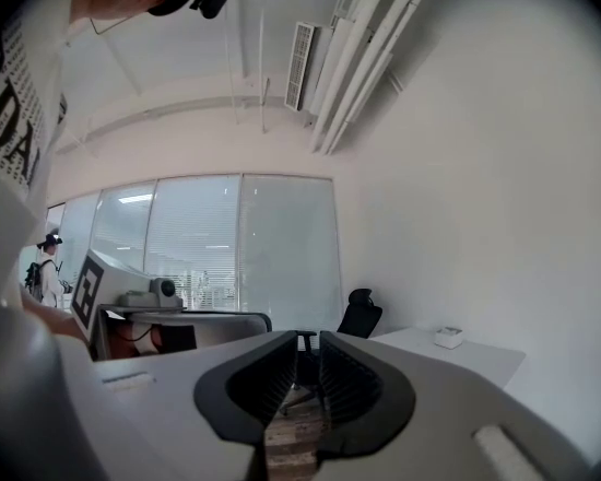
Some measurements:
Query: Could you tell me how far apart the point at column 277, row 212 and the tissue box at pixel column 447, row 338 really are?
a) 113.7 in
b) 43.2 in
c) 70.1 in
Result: c
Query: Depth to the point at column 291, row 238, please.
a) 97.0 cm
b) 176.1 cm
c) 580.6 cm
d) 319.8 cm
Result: b
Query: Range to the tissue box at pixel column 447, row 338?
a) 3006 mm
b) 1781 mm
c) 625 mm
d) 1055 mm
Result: c
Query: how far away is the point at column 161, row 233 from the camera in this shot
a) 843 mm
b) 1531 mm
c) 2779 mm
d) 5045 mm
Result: b
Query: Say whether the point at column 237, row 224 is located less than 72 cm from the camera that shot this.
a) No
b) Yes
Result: a
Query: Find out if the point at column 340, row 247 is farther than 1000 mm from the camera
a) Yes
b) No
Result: a
